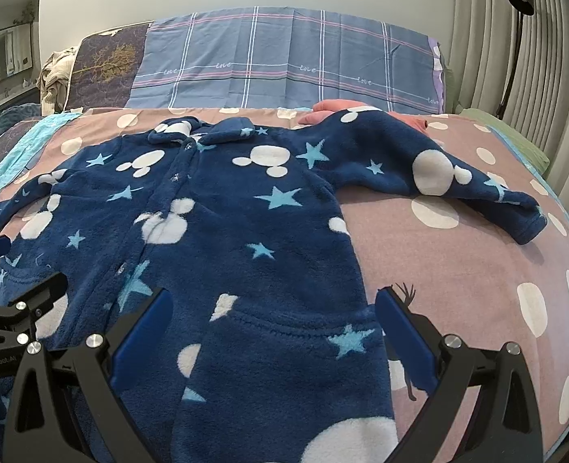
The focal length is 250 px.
- distance to point (152, 127) minus distance to point (416, 255): 39cm.
- closest between point (175, 73) and point (295, 298): Point (295, 298).
- point (221, 81) minus point (155, 413) depth: 74cm.
- point (420, 95) distance from viewpoint: 89cm.
